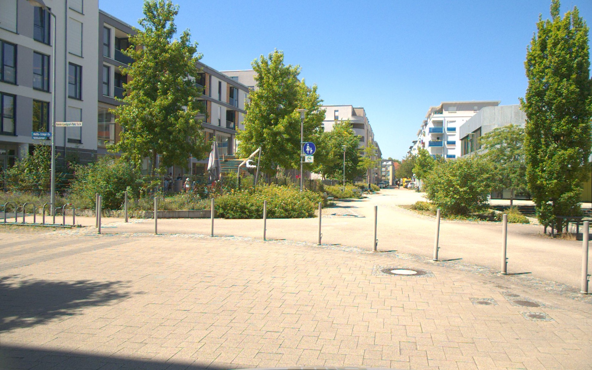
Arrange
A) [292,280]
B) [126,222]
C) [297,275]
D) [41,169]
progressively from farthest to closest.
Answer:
[41,169], [126,222], [297,275], [292,280]

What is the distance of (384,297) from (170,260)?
4.63 m

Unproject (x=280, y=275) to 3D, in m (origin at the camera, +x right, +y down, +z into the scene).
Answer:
(-0.34, 1.45, 8.05)

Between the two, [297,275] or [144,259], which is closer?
[297,275]

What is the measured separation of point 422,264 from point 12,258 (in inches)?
311

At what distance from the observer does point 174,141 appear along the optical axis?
70.8 ft

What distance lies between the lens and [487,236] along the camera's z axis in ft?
47.1

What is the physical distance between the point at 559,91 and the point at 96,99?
102 feet

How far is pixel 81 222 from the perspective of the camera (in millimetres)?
16045

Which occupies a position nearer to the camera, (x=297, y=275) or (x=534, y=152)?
(x=297, y=275)

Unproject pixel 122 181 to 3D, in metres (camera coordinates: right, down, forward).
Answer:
(-6.75, -0.01, 18.89)

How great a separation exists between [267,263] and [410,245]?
411 centimetres

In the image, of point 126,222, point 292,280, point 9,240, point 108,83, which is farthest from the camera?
point 108,83

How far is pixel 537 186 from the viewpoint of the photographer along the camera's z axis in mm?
14992

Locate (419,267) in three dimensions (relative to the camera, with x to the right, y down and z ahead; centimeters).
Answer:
(213, 146, 894)

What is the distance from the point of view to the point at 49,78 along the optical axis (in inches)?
1241

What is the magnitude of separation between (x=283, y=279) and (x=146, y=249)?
4301 mm

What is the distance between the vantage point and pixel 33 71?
99.1 feet

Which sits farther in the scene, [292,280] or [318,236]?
[318,236]

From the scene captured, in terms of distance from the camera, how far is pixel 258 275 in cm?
812

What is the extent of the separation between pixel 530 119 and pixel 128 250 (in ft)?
38.8

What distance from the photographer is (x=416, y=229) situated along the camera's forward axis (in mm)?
15685

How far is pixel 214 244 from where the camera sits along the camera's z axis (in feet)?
38.5
